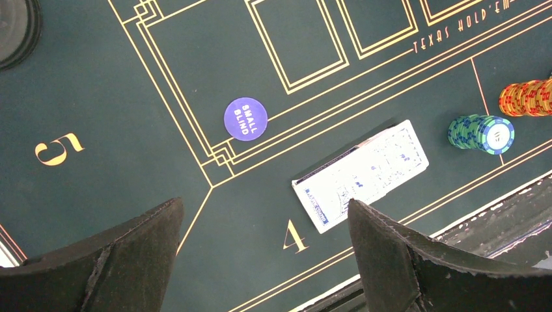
Operator: closer one? the point at (52, 233) / the point at (358, 233)
Reply in plain English.
Robot: The point at (358, 233), by the look of it.
Operator: closer one? the point at (135, 110) / the point at (532, 39)
Reply in plain English.
Robot: The point at (135, 110), by the look of it.
Operator: From the camera, how far is the point at (200, 26) (centimetres)? Reply in plain English.
Robot: About 28.7 centimeters from the camera.
Operator: Distance, the point at (22, 15) to the point at (532, 39) (centimetres)? Reply in plain English.
Robot: Looks like 55.2 centimeters.
Operator: More than 14 centimeters between the camera and the point at (235, 198)?
Robot: Yep.
Operator: How far off is the point at (22, 15) from whoever took this picture (centimetres)? Reply in plain English.
Robot: Close to 25.0 centimeters.
